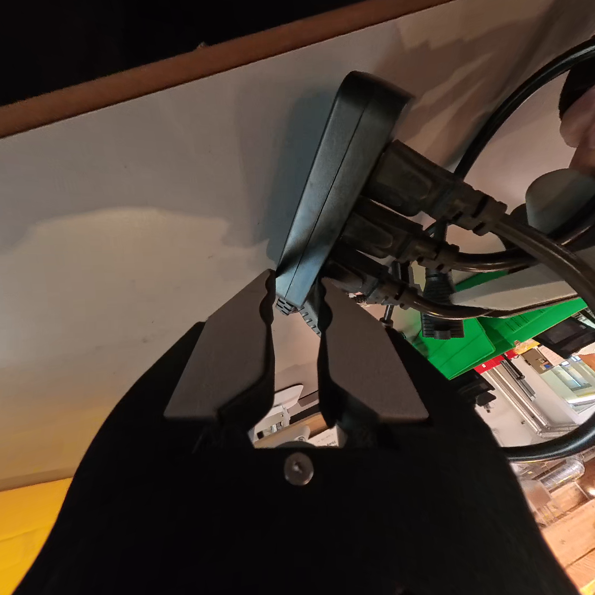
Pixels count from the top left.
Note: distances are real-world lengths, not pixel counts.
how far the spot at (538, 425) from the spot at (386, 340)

about 716.2 centimeters

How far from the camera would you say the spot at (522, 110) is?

about 16.0 centimeters

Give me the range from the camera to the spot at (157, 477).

about 4.8 centimeters

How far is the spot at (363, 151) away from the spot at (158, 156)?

about 8.2 centimeters

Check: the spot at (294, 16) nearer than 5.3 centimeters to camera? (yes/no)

no

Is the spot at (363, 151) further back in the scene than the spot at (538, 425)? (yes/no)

no

